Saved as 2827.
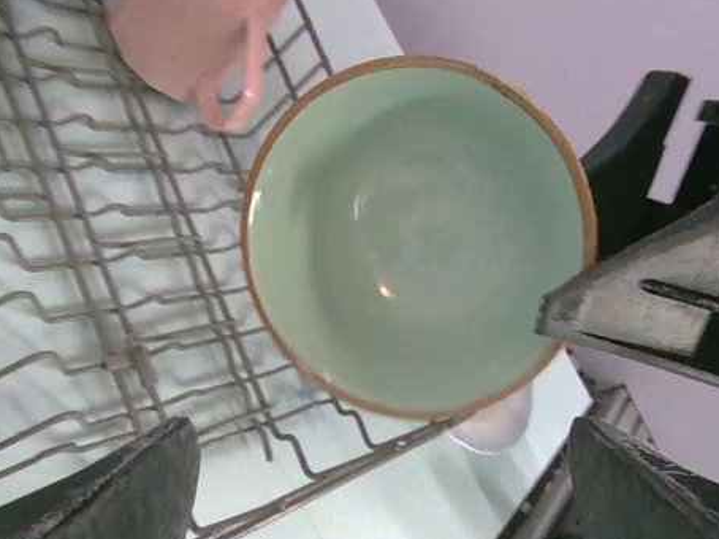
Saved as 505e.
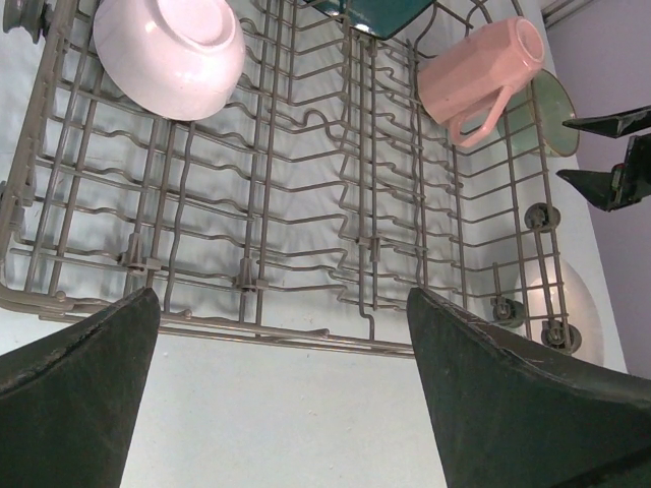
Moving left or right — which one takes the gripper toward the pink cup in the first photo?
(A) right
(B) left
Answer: (B) left
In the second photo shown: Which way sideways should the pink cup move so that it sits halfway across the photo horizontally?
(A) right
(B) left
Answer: (B) left
